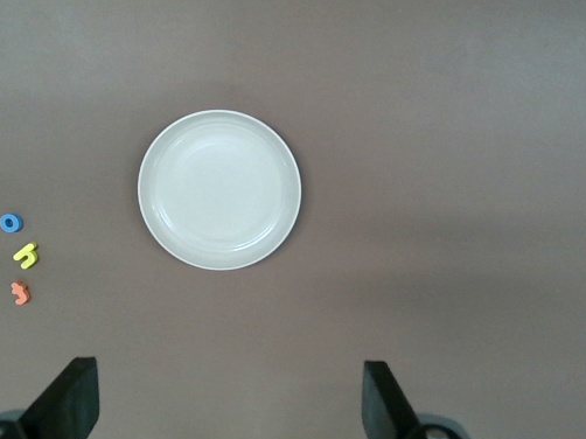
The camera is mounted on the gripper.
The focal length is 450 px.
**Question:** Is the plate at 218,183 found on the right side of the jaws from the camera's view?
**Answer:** No

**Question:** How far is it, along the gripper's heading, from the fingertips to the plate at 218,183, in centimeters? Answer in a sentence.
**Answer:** Only counting the approach direction, the plate at 218,183 is forward of the fingertip plane by 41.3 cm.

